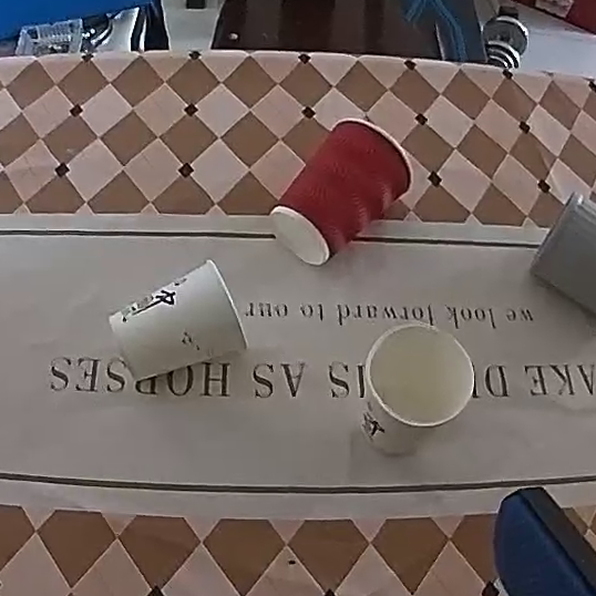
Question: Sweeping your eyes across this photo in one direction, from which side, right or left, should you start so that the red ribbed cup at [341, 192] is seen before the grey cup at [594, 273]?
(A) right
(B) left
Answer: B

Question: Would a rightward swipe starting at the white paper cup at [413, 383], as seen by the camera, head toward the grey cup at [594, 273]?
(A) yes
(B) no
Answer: A

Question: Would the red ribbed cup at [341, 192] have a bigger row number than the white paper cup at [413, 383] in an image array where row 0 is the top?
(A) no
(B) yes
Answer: A

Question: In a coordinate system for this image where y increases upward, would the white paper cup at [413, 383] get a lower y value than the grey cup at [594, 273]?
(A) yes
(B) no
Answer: A

